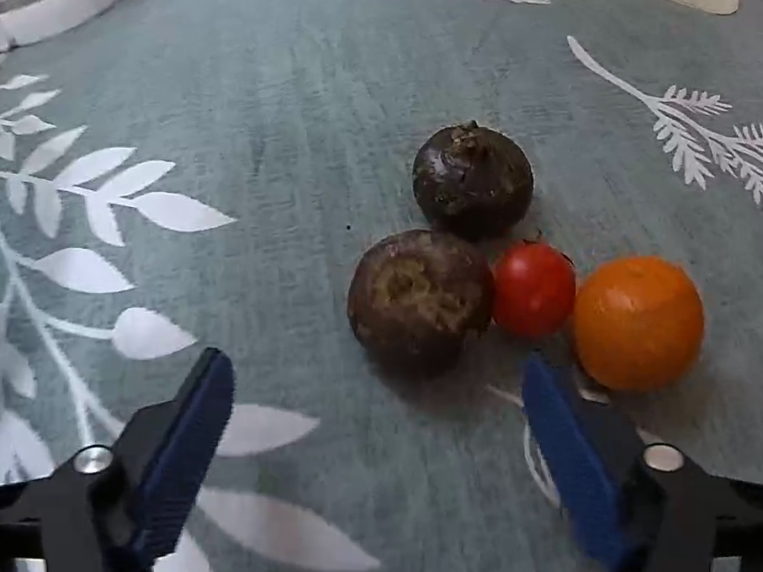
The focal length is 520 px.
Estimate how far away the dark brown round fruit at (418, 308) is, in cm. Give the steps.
Real span ≈ 4.0 cm
Edges: (410, 375), (428, 231)
Apparent span = √((428 - 410)² + (375 - 231)²) = 145 px
Depth = focal length · real span / apparent span = 520 · 4.0 / 145 = 14.3 cm
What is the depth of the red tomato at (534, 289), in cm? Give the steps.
Real span ≈ 2.7 cm
Edges: (533, 337), (535, 242)
Apparent span = √((535 - 533)² + (337 - 242)²) = 95 px
Depth = focal length · real span / apparent span = 520 · 2.7 / 95 = 14.8 cm
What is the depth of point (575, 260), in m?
0.17
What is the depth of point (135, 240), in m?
0.17
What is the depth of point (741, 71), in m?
0.25
